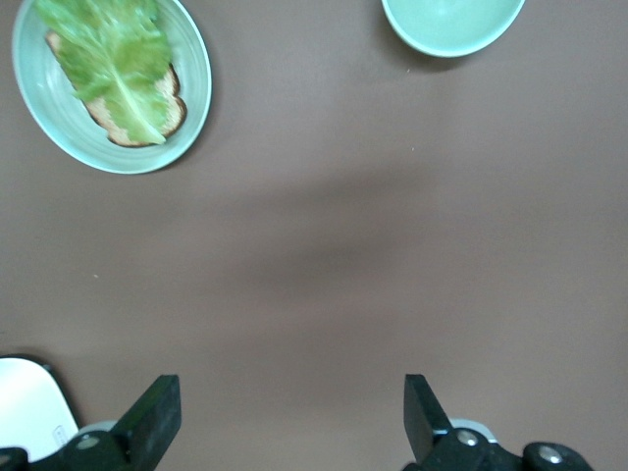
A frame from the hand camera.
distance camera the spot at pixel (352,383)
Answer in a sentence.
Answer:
The z-distance from the camera to the spot at pixel (352,383) is 51.6 centimetres.
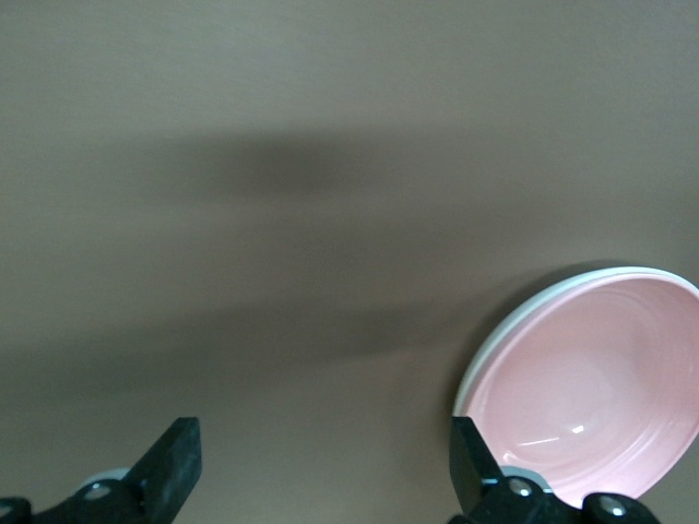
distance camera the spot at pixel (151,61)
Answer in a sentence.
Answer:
The z-distance from the camera to the spot at pixel (151,61) is 18.0 centimetres.
